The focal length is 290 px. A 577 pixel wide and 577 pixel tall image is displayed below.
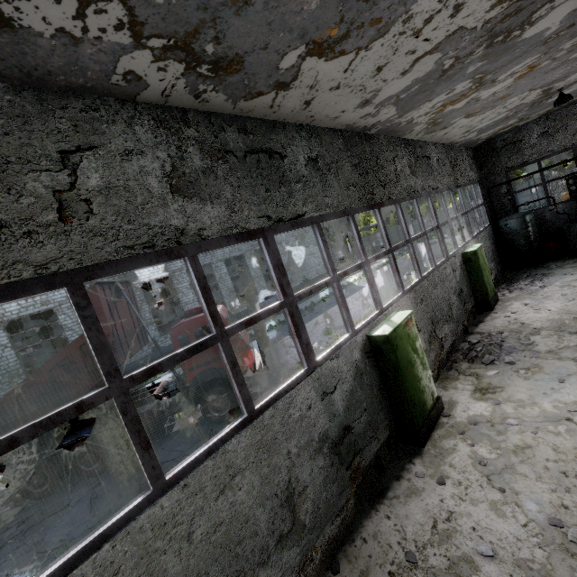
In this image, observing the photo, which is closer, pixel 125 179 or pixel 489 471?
pixel 125 179

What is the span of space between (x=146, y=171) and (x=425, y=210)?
5464cm

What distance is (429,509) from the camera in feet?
15.1

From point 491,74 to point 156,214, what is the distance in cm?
795

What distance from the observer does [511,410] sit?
237 inches

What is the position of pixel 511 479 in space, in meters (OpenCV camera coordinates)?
(3.59, 3.06, 4.64)

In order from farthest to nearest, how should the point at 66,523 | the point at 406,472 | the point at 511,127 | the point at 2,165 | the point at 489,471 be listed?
the point at 511,127
the point at 66,523
the point at 406,472
the point at 489,471
the point at 2,165

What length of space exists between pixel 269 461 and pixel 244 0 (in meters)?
5.20

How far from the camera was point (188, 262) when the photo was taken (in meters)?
3.67

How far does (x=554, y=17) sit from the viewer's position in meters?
4.98

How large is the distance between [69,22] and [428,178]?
34.2 feet

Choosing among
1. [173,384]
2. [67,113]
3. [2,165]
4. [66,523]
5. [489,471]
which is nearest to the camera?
[2,165]

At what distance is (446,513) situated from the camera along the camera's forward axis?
14.6 ft

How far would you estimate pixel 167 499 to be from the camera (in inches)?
119

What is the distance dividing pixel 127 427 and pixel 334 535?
3.75 metres

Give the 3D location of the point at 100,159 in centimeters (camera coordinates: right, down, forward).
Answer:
(-204, -140, 312)

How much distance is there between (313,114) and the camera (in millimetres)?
5426

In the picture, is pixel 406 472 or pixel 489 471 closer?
pixel 489 471

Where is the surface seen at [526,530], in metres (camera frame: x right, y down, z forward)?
(3.21, 3.27, 3.90)

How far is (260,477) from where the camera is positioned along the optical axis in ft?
12.5

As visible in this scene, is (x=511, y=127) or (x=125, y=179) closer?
(x=125, y=179)

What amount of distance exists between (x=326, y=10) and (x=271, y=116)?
198cm

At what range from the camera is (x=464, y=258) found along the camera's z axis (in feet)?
37.1
